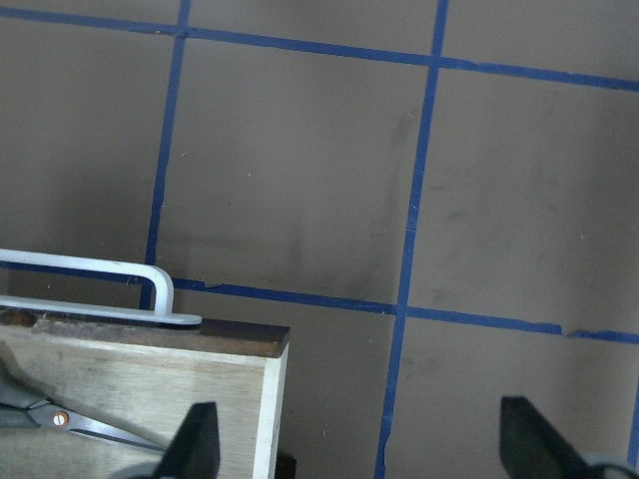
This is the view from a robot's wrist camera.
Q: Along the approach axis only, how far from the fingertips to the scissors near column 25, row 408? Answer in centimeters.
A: Approximately 15.1 centimeters.
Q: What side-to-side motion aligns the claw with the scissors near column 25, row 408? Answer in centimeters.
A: 21.9 centimeters to the left, more or less.
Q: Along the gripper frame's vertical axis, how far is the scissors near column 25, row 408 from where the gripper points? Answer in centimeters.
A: Move the gripper 7.5 centimeters down.
